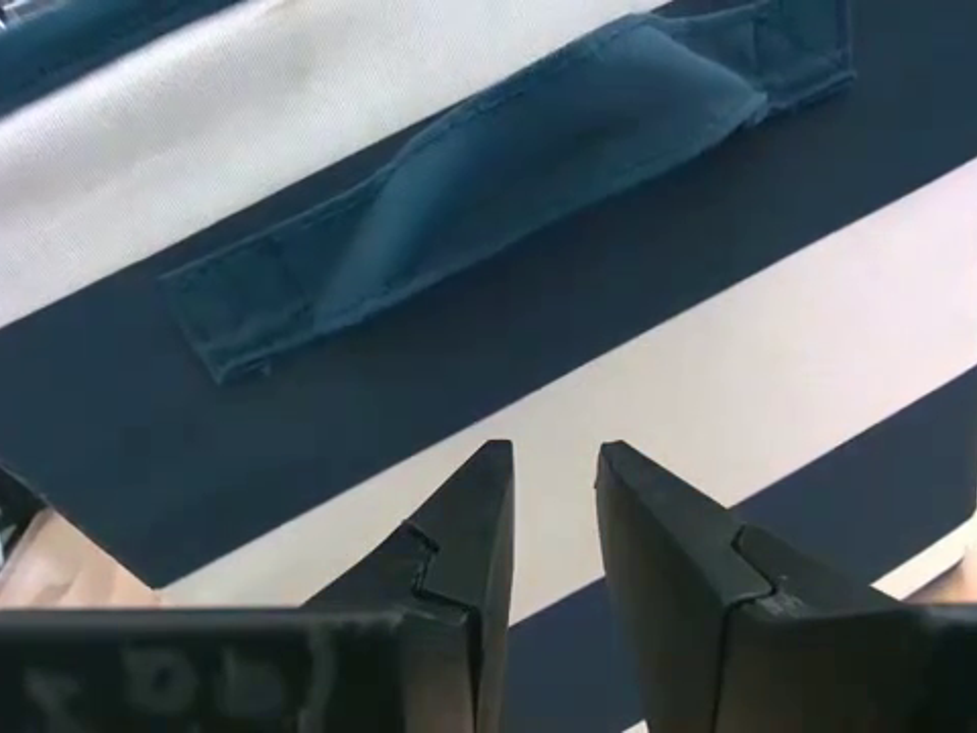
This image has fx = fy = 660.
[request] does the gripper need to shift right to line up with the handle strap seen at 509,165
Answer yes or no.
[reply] no
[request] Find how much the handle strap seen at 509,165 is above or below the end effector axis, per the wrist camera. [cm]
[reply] Viewed through the wrist-mounted camera, the handle strap seen at 509,165 is displaced vertically from the gripper's boresight by 4.9 centimetres up.
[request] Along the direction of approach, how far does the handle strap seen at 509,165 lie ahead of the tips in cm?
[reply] The forward distance from the fingertips along the approach axis to the handle strap seen at 509,165 is 1.7 centimetres.
